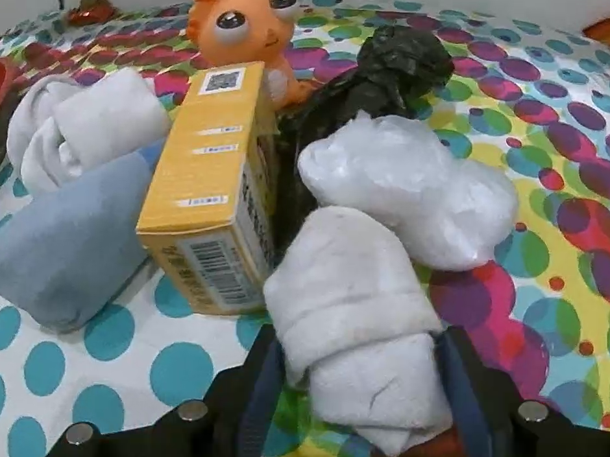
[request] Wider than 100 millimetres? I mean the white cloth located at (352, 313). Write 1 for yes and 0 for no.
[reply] 0
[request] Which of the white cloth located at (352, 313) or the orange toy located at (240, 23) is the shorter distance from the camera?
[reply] The white cloth
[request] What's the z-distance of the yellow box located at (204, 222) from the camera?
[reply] 99 millimetres
